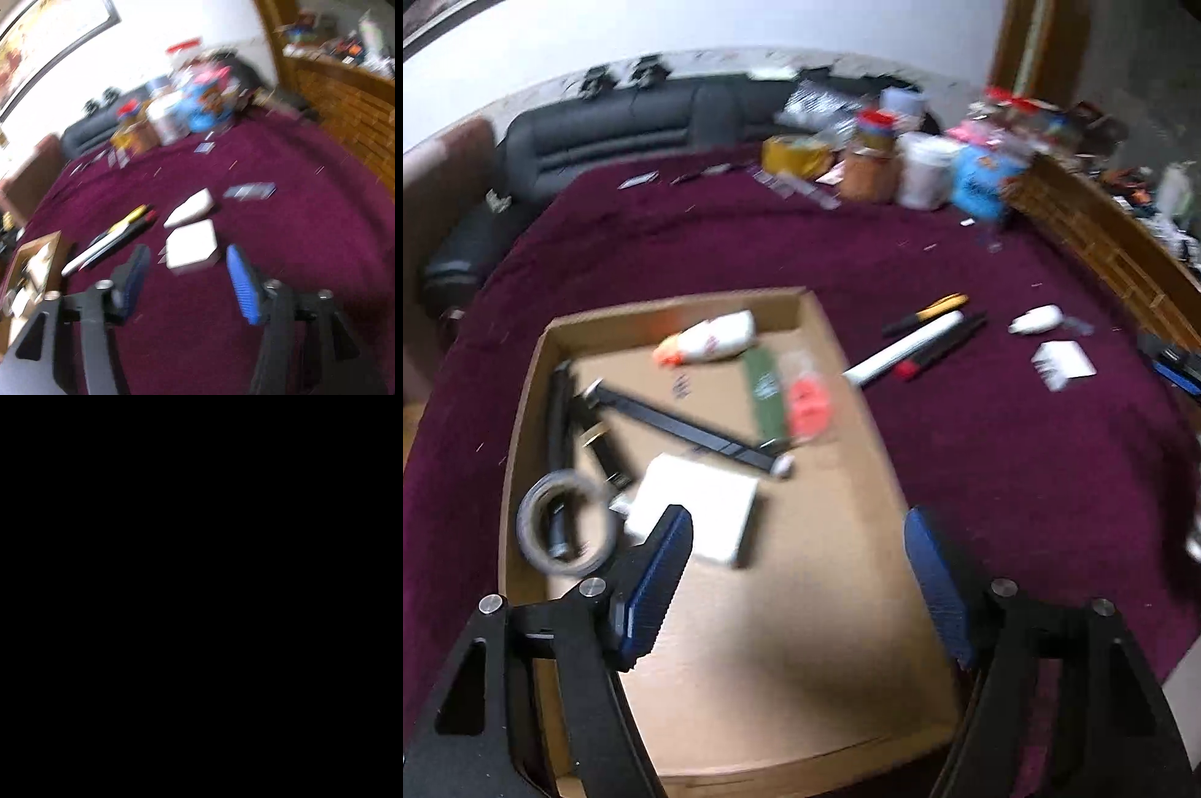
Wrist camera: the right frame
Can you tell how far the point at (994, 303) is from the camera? 37.1 centimetres
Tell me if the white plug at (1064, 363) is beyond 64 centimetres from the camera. no
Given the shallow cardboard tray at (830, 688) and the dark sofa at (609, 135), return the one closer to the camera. the shallow cardboard tray
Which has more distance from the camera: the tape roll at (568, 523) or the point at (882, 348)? the point at (882, 348)
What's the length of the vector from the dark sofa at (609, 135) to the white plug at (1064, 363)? 150.7 centimetres
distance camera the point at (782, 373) 25.9 centimetres
